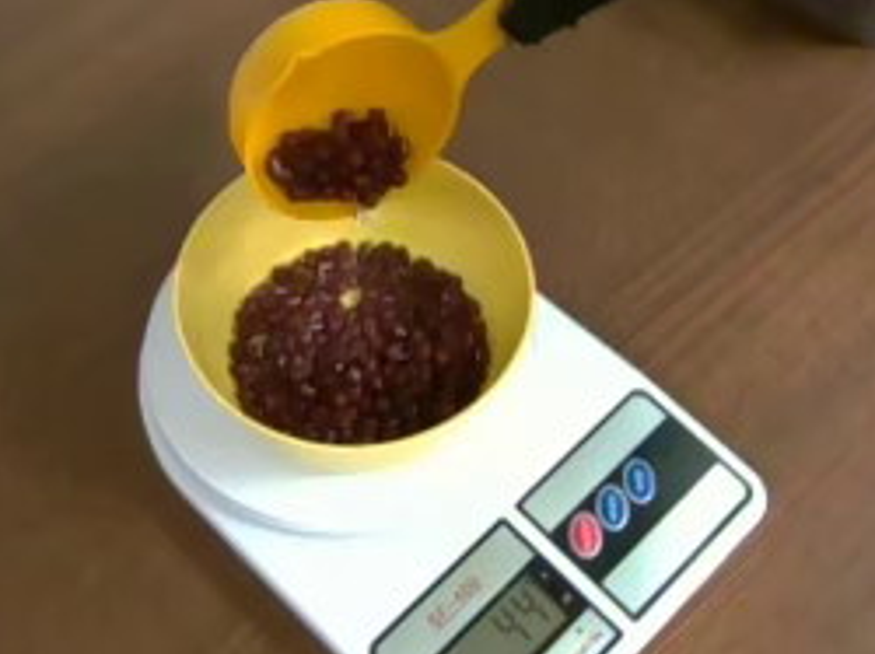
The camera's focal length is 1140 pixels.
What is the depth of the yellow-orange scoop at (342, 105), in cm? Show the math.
True size ≈ 6.7 cm
Endpoints: (228, 115), (461, 96)
Size in pixels = √((461 - 228)² + (115 - 96)²) = 234 px
Depth = focal length × true size / size in pixels = 1140 × 6.7 / 234 = 32.6 cm
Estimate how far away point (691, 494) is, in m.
0.403
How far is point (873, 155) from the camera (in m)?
0.494
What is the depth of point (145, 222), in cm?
50.4
